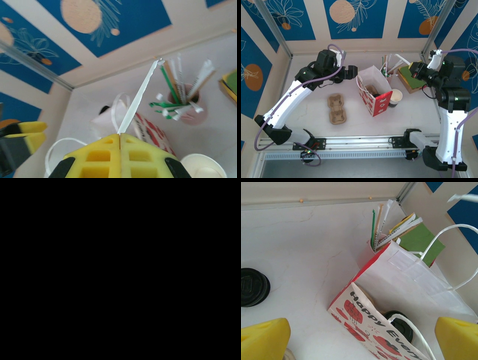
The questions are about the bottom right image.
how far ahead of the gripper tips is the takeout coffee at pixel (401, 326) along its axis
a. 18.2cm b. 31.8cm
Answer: a.
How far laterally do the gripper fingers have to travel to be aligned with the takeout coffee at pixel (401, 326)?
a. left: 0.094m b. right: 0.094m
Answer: b.
